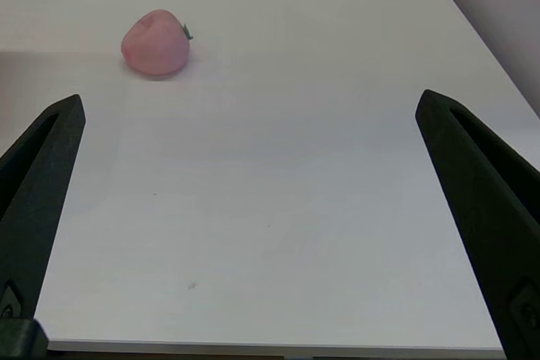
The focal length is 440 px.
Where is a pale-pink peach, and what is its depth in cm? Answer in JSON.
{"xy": [156, 45], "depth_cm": 40.5}
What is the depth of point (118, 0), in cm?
53.1
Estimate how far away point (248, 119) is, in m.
0.37
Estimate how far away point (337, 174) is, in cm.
32.5
